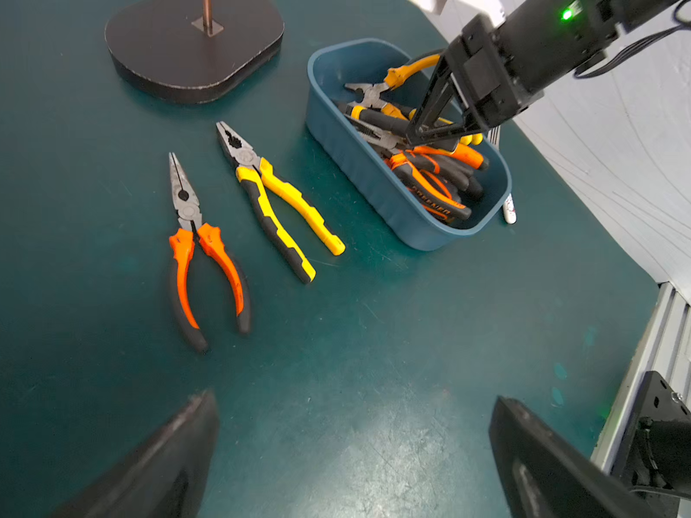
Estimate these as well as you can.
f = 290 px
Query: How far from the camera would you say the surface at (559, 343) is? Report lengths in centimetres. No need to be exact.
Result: ~34 cm
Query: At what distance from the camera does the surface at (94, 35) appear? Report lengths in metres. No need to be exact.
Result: ~0.30 m
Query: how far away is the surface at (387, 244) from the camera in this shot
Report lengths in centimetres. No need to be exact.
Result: ~32 cm
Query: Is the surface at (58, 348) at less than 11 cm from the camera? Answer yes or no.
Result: No
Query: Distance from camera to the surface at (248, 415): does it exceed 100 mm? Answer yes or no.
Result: Yes
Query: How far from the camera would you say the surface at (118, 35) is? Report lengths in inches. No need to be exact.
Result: ~11 in
